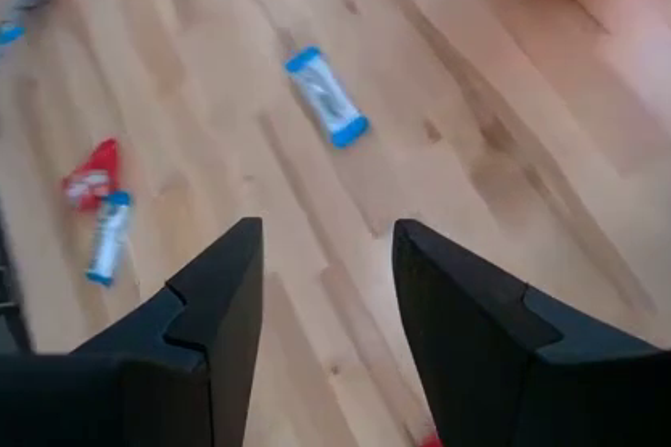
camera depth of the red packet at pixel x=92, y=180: 21in
